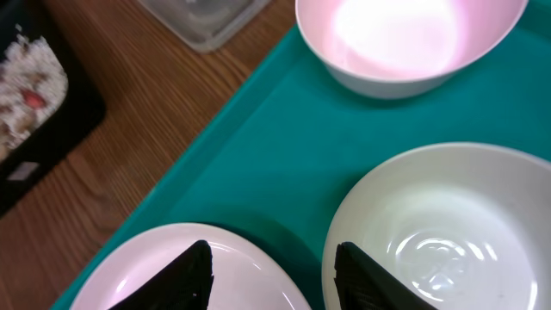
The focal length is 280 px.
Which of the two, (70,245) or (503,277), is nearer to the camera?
(503,277)

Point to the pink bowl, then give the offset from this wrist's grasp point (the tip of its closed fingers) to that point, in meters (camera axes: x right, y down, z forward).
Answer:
(405, 43), offset (0.094, -0.113, 0.103)

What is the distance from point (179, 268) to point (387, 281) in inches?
2.03

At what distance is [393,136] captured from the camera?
18.3 cm

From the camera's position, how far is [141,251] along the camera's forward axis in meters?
0.19

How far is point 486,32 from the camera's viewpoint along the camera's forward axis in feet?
0.52

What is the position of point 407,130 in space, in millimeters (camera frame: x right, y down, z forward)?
(88, -15, 181)

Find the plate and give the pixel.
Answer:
(129, 267)

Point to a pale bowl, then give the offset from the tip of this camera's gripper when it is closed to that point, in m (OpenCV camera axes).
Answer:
(439, 232), offset (0.095, 0.010, 0.064)

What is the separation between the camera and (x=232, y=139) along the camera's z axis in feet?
0.71

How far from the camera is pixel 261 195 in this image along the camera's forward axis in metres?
0.20

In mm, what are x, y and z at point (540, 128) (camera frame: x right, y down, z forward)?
(156, -15, 162)

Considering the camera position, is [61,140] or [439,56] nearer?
[439,56]

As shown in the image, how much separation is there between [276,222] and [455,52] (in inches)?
6.50

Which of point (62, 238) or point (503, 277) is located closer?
point (503, 277)

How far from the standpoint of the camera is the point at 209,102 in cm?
23.3

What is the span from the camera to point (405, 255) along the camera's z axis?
0.16 m

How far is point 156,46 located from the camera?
26.8 cm

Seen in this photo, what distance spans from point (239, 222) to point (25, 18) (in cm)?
34.8

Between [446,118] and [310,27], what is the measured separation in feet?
0.35

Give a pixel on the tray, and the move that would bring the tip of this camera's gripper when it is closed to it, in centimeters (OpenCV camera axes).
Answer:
[257,147], offset (-1.1, -3.9, 11.3)
